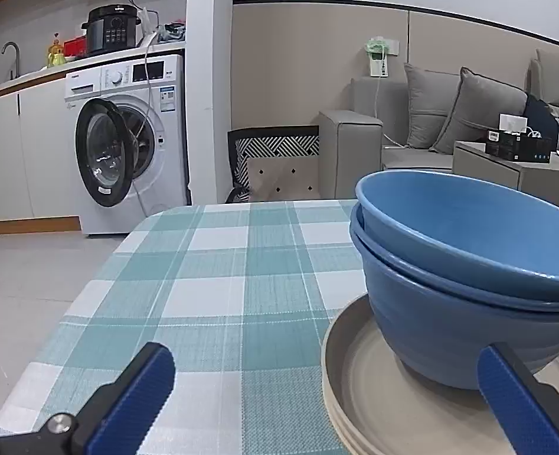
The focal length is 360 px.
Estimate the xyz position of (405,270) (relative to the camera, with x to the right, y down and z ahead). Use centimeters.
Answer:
(5.1, 1.8, 14.2)

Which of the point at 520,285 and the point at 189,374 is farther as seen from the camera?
the point at 189,374

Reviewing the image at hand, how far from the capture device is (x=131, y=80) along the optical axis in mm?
1437

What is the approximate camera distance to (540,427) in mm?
58

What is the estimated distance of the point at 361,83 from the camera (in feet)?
6.063

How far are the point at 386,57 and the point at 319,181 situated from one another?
0.844 metres

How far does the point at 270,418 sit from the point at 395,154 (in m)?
1.562

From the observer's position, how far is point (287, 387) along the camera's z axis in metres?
0.228

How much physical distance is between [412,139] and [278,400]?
1801mm

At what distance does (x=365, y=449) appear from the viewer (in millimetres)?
134

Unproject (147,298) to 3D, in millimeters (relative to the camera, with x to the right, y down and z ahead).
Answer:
(-133, 68, 340)

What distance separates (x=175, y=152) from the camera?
1.572 m

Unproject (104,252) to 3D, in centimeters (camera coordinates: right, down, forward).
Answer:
(-82.6, 10.8, 156.2)

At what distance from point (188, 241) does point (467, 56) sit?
85.43 inches

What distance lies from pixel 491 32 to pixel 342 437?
8.171 feet

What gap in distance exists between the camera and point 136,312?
0.316m

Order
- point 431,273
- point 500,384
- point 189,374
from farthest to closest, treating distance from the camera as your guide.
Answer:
point 189,374, point 431,273, point 500,384

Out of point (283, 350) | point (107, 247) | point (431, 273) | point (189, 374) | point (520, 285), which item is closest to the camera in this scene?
point (520, 285)

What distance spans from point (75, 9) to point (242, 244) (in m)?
2.413

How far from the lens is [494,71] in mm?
1874

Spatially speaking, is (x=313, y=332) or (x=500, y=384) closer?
(x=500, y=384)

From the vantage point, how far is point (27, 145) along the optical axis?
5.346 ft

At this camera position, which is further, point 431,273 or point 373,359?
point 373,359
